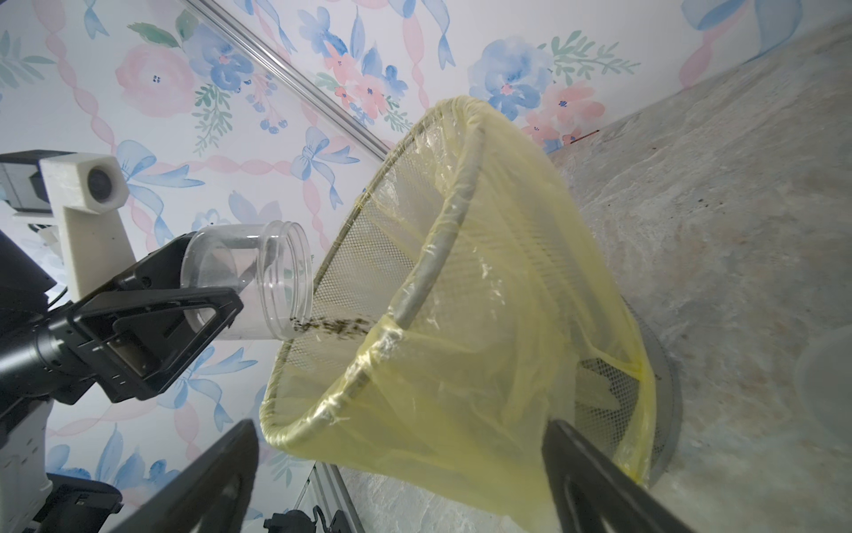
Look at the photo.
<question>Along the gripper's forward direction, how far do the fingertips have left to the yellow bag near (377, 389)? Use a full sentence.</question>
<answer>For the fingertips to be even with the yellow bag near (377, 389), the arm must advance 0.024 metres.</answer>
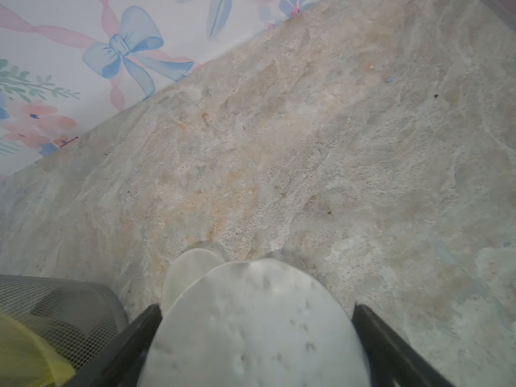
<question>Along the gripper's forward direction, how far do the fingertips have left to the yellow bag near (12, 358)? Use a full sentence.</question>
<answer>For the fingertips to be even with the yellow bag near (12, 358), the arm must advance 0.029 metres.</answer>
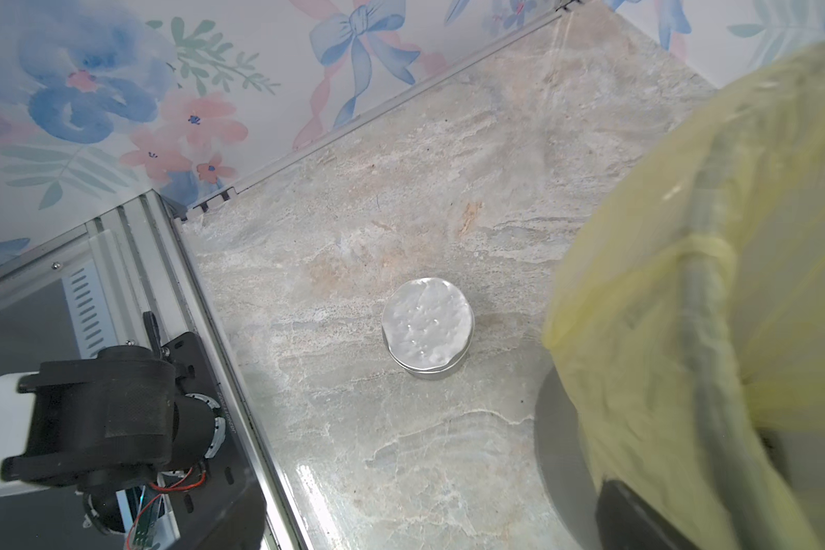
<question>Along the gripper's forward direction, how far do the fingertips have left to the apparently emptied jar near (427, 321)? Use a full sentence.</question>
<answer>For the fingertips to be even with the apparently emptied jar near (427, 321), the arm must advance 0.211 metres.</answer>
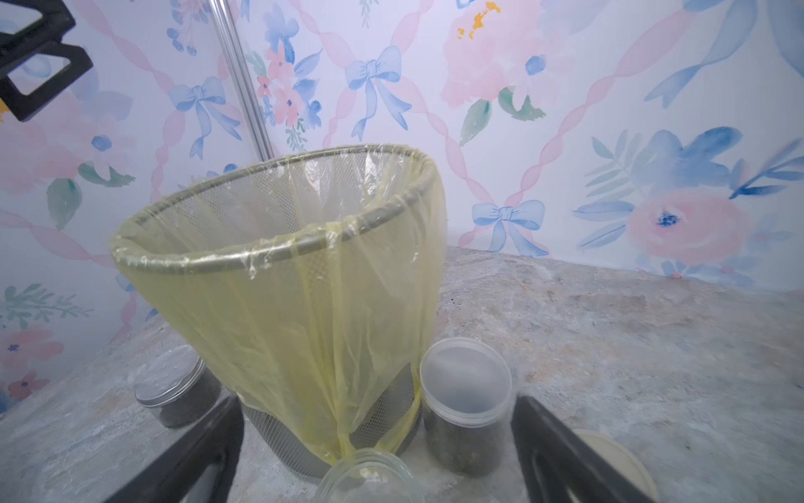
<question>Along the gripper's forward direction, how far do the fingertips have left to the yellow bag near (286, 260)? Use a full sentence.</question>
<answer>For the fingertips to be even with the yellow bag near (286, 260), the arm must advance 0.066 metres.</answer>
